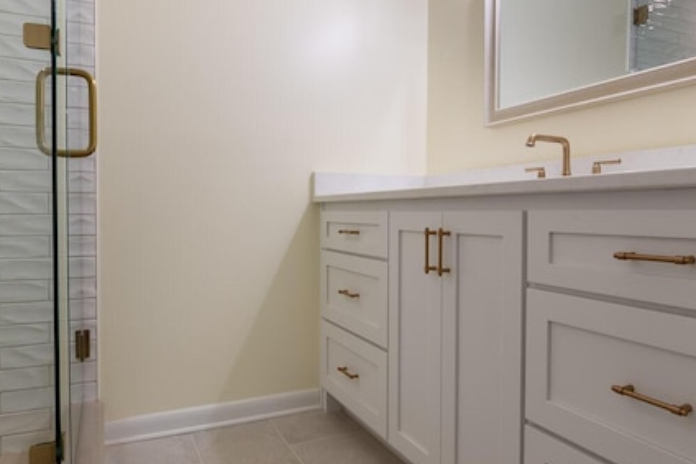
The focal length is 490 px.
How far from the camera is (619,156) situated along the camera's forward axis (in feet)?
4.66

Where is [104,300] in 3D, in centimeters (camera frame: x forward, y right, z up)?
(170, -86, -24)

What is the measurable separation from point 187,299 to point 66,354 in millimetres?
486

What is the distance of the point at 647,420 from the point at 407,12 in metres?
1.90

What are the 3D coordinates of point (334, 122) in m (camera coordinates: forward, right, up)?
(2.05, -0.06, 0.46)

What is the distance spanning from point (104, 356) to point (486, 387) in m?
1.31

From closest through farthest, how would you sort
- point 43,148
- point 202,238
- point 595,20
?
point 43,148 → point 595,20 → point 202,238

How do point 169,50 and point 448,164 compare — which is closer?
point 169,50

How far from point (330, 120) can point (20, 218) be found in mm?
1170

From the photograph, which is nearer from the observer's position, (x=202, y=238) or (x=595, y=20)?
(x=595, y=20)

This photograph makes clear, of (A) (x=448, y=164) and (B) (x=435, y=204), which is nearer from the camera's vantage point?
(B) (x=435, y=204)

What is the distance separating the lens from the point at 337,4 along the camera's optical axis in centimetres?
204

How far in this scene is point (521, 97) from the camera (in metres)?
1.79

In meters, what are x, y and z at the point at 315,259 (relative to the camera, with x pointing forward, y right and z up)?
(2.04, -0.14, -0.11)

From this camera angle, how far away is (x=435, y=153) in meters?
2.22

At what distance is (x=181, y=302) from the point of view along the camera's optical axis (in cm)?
182

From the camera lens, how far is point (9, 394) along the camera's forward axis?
4.76 ft

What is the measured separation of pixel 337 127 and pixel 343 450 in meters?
1.23

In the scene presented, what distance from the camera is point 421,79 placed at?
7.34 feet

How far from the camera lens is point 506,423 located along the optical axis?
3.47 feet

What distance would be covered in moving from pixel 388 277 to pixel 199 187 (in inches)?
32.1

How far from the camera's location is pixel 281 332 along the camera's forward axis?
199 centimetres

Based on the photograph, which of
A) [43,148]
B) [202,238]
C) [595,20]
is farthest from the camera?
[202,238]
